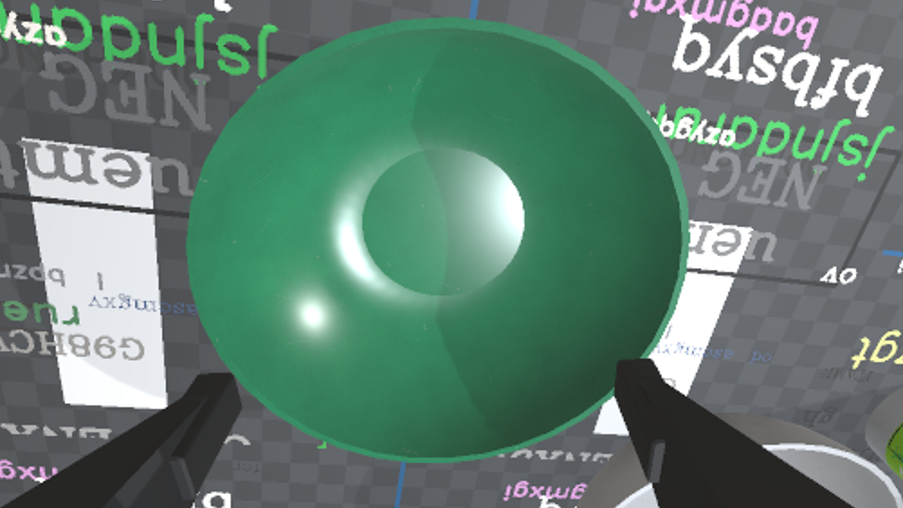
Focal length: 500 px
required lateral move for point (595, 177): right
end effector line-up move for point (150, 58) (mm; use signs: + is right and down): -111, -61
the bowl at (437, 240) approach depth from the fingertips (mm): 113
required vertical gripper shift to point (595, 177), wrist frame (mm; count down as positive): -15
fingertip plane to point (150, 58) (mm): 111
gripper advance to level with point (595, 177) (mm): 102
